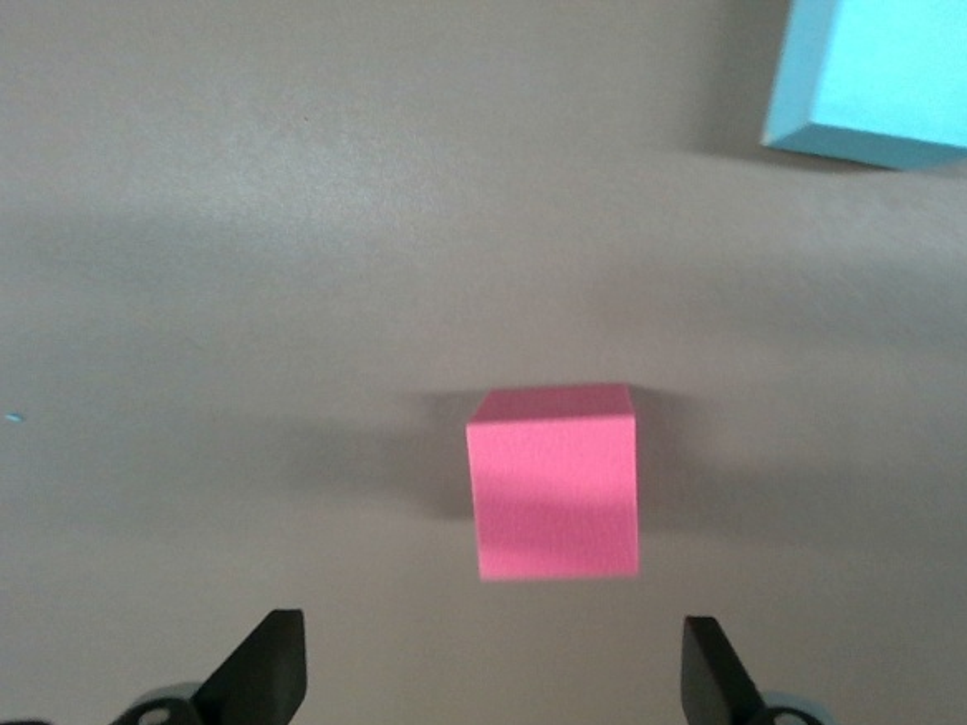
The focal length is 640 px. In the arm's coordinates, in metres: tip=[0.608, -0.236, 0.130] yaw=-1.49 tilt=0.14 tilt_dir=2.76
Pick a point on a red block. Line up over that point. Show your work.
Red block: pixel (553, 480)
Where the gripper would land: (518, 534)
Gap right in the image: about 0.013 m
Gap up in the image: about 0.021 m
Image right, in the arm's axes = (cos(yaw), sin(yaw)) = (cos(-1.49), sin(-1.49)) = (0.081, -0.997)
Image up, in the arm's axes = (-sin(yaw), cos(yaw)) = (0.997, 0.081)
Move = gap right * image right + gap up * image up = 0.013 * (0.081, -0.997) + 0.021 * (0.997, 0.081) = (0.022, -0.011) m
Target = tip + move = (0.608, -0.236) + (0.022, -0.011) = (0.630, -0.247) m
Distance to move = sqrt(0.022^2 + (-0.011)^2) = 0.025 m
Lined up before moving (within 0.02 m)? 0.025 >= 0.02, so no
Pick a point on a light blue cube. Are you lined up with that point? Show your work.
Light blue cube: pixel (904, 75)
Where the gripper would land: (518, 534)
Gap right in the image: about 0.119 m
Gap up in the image: about 0.149 m
Image right, in the arm's axes = (cos(yaw), sin(yaw)) = (cos(-1.49), sin(-1.49)) = (0.081, -0.997)
Image up, in the arm's axes = (-sin(yaw), cos(yaw)) = (0.997, 0.081)
Move = gap right * image right + gap up * image up = 0.119 * (0.081, -0.997) + 0.149 * (0.997, 0.081) = (0.158, -0.107) m
Target = tip + move = (0.608, -0.236) + (0.158, -0.107) = (0.766, -0.343) m
Distance to move = sqrt(0.158^2 + (-0.107)^2) = 0.191 m
Lined up (within 0.02 m)? 0.191 >= 0.02, so no
